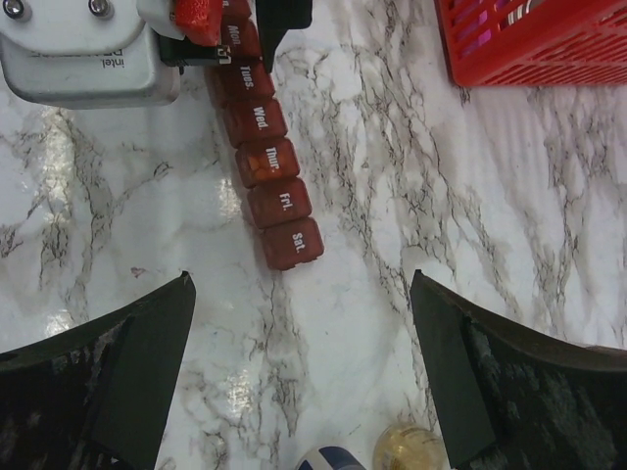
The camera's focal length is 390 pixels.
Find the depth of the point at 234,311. From the viewpoint of this photo, the point at 234,311 is 26.3 centimetres away.
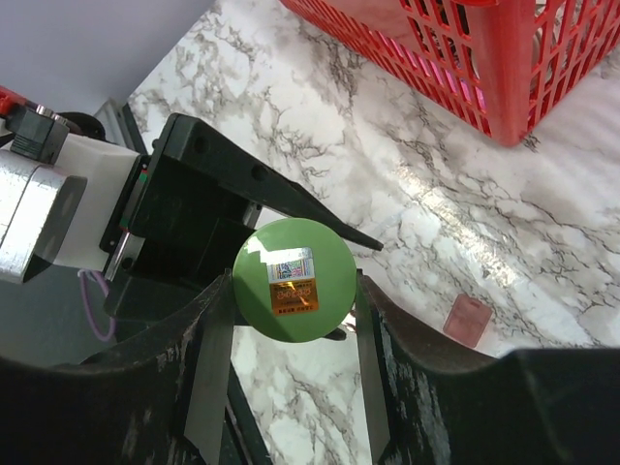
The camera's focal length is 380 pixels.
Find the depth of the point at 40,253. From the viewpoint of this photo, the point at 40,253 is 13.3 centimetres away.
